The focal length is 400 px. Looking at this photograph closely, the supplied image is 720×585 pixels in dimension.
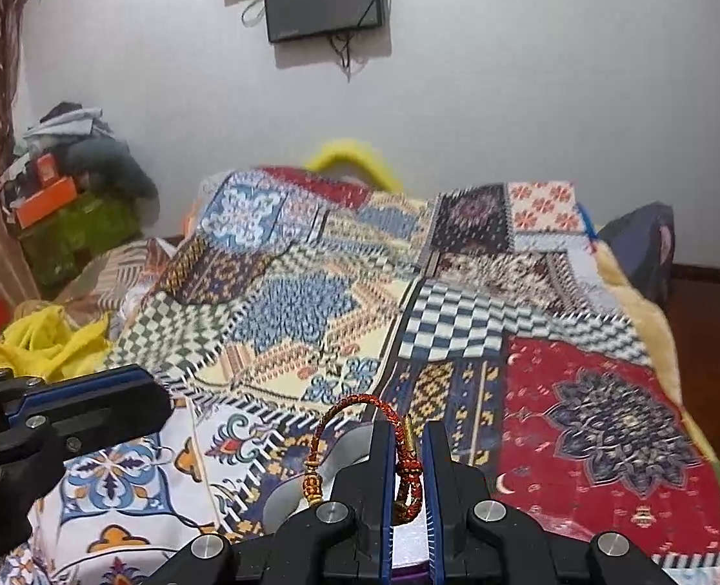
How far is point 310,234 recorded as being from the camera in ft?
2.08

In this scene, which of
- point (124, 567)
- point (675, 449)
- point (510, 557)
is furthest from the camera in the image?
point (675, 449)

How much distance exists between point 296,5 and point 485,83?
27.33 inches

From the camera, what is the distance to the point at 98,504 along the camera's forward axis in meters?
0.19

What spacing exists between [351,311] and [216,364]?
0.454 ft

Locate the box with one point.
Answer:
(343, 458)

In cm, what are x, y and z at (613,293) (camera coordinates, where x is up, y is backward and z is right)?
(0.7, -46.0, 34.0)

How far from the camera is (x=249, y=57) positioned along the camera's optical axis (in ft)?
4.15

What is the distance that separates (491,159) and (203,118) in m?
1.12

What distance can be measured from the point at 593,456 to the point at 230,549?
0.22 m

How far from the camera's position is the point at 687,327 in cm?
111.1

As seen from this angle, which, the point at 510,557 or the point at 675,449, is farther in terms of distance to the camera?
the point at 675,449

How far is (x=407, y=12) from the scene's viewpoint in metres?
1.10

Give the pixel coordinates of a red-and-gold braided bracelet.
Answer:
[350, 413]

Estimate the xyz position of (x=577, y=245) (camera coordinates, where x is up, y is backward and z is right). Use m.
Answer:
(0.085, -0.582, 0.353)

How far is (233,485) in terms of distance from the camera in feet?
0.77

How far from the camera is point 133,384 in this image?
110 millimetres

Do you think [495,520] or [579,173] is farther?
[579,173]

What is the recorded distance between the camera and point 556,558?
58mm
